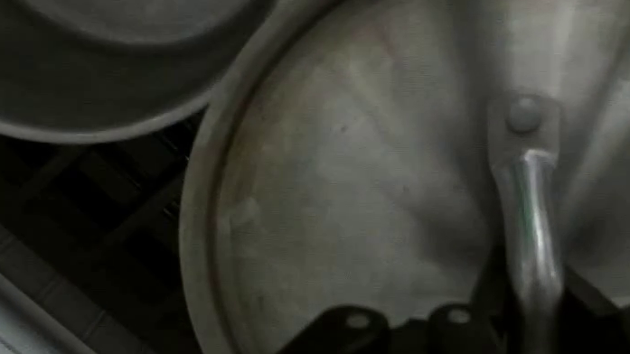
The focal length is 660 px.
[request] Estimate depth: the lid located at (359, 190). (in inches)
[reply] It's about 7.2 in away.
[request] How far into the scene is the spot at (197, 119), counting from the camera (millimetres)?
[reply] I'd estimate 369 mm.
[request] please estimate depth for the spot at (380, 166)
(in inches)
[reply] About 7.1 in.
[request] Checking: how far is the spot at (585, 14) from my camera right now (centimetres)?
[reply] That's 16.3 cm.
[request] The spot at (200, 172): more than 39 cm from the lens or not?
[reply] no
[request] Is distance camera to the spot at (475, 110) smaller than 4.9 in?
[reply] no
